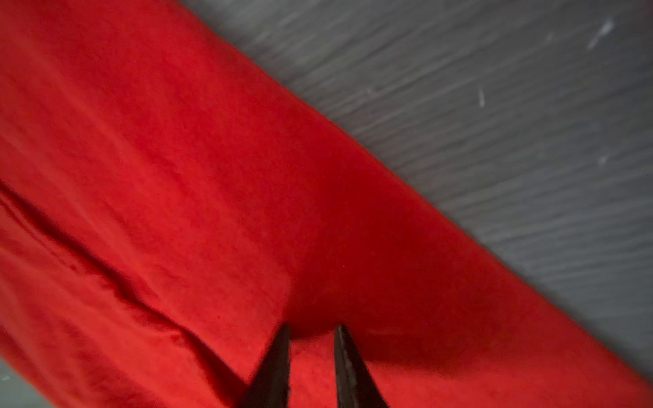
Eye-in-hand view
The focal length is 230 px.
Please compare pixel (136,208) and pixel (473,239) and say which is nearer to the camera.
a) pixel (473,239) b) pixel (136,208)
a
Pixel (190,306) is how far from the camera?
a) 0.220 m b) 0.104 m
b
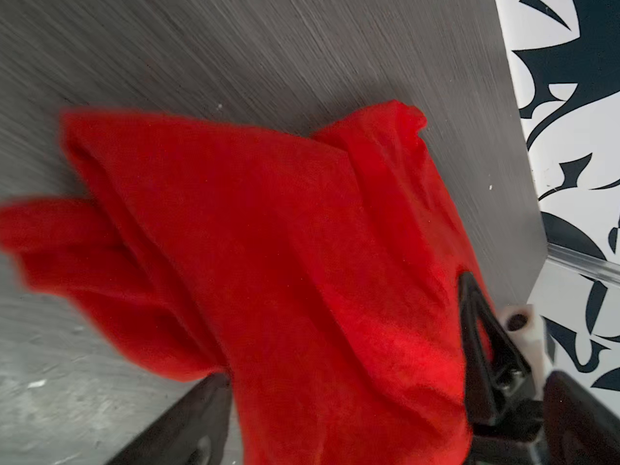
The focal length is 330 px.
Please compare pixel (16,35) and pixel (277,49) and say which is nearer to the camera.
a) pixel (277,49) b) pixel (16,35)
b
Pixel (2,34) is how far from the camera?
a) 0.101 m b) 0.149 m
b
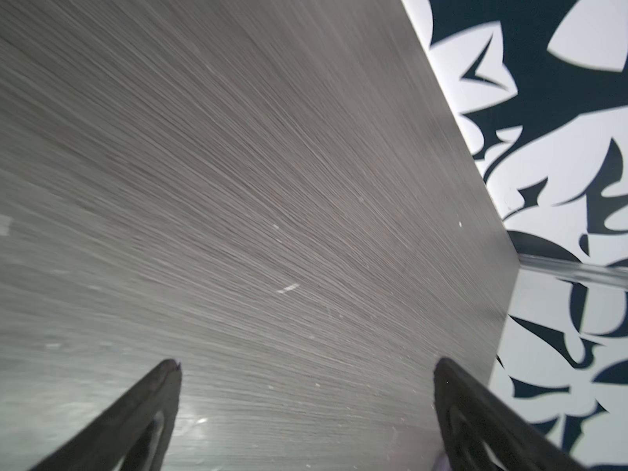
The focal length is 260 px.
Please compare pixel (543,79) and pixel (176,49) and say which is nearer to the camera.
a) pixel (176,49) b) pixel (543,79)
a
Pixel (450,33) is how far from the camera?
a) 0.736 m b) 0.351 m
b
